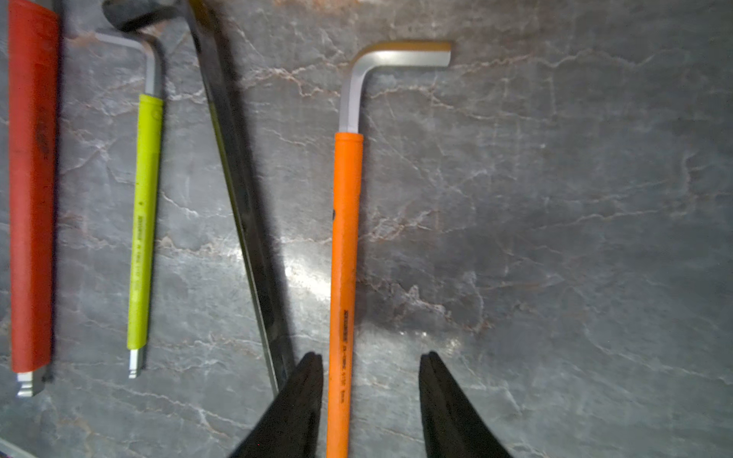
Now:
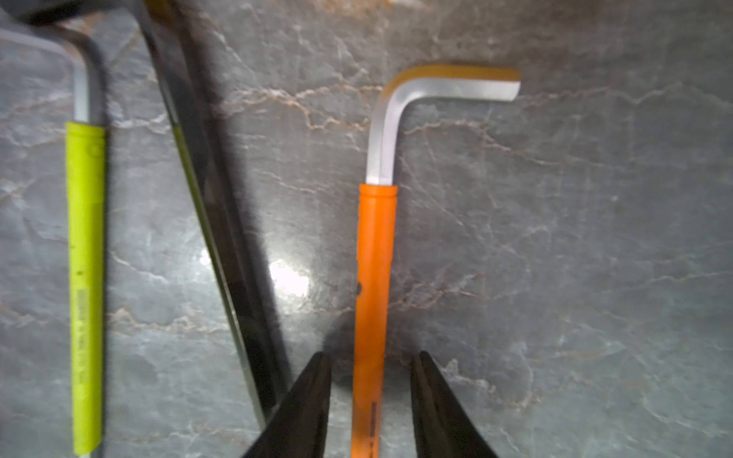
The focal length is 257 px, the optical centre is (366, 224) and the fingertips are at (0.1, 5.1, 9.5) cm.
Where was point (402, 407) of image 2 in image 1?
[373, 327]
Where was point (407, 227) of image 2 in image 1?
[374, 172]
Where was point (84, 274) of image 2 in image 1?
[143, 205]
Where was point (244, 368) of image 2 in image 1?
[251, 288]
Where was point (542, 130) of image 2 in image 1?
[477, 91]
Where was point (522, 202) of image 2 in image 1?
[465, 150]
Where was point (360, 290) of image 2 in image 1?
[335, 216]
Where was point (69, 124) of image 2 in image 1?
[141, 96]
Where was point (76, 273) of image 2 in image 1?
[138, 204]
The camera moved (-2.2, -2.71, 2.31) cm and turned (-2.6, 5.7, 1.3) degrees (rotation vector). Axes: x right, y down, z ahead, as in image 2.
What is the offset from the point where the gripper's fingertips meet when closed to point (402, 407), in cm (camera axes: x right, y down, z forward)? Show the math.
In image 1: (373, 327)
Lens distortion: small
Corrected for the turn = (373, 327) rotated by (2.6, -5.7, -1.3) degrees = (350, 314)
Shift in y = 314 - 407 = -93 px
Pixels from centre = 314 - 224 = 90 px
Depth = (focal length * move down - pixels from centre * move ahead) / shift = (257 * (-2.71) - 90 * 2.31) / (-93) = (-696.47 - 207.9) / (-93) = -904.37 / (-93) = 9.7 cm
Right of the camera ≈ 1.3 cm
Down from the camera ≈ 6.5 cm
From the fingertips = (right, down, depth) - fingertips = (1.3, 6.5, 9.7) - (0.1, 5.1, 9.5) = (1.2, 1.4, 0.2) cm
Would the fingertips close on that exact spot? maybe
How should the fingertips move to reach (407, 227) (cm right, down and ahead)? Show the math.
In image 1: (374, 172)
Lens distortion: small
Corrected for the turn = (374, 172) rotated by (2.6, -5.7, -1.3) degrees = (347, 160)
Shift in y = 160 - 227 = -67 px
Pixels from centre = 160 - 224 = -64 px
Depth = (focal length * move down - pixels from centre * move ahead) / shift = (257 * (-2.71) - (-64) * 2.31) / (-67) = (-696.47 - (-147.84)) / (-67) = -548.63 / (-67) = 8.2 cm
Right of the camera = (x - centre x) * depth / focal length = (407 - 366) * 8.2 / 257 = 1.3 cm
Down from the camera = (y - centre y) * depth / focal length = (227 - 224) * 8.2 / 257 = 0.1 cm
From the fingertips = (right, down, depth) - fingertips = (1.3, 0.1, 8.2) - (0.1, 5.1, 9.5) = (1.2, -5.0, -1.3) cm
Would the fingertips close on that exact spot? no
